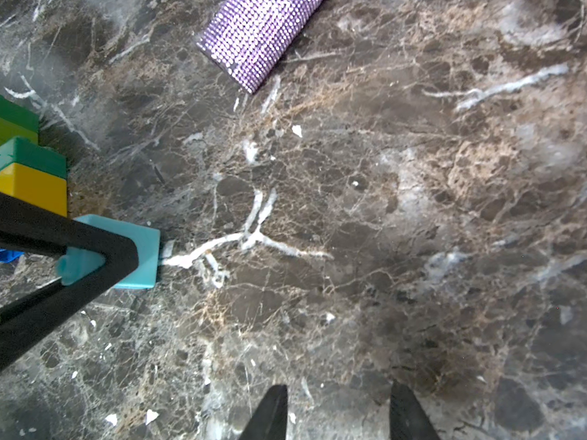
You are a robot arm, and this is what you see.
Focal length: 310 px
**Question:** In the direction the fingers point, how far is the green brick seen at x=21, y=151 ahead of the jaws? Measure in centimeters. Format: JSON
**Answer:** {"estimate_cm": 14.3}

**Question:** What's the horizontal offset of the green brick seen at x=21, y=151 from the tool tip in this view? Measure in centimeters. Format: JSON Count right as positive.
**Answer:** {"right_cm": -21.6}

